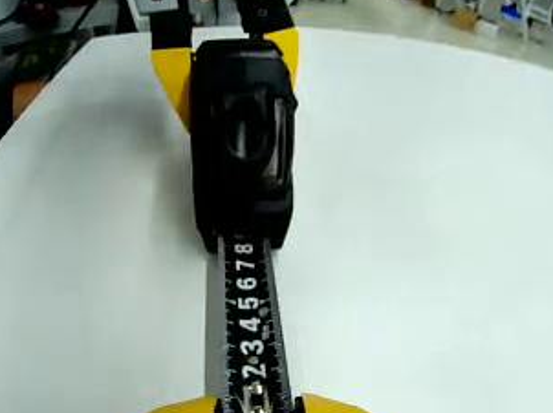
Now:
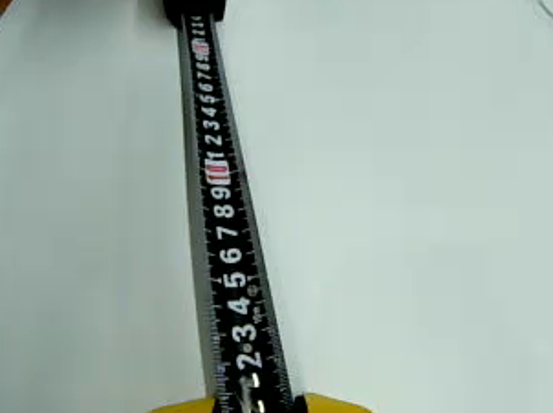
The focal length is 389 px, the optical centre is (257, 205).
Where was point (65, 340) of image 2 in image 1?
out of view
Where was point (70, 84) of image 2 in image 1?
[49, 329]
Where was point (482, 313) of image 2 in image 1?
out of view
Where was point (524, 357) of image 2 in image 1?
out of view
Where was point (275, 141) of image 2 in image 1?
out of view
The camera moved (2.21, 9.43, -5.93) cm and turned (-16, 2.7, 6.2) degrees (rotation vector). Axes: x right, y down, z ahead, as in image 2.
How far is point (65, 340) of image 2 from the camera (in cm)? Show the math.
Same point in image 1: out of view, so can't triangulate
Estimated depth ≈ 13.1 cm
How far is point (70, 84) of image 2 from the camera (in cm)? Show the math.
Same point in image 1: (49, 329)
Lens distortion: too large to triangulate
Estimated depth ≈ 20.7 cm
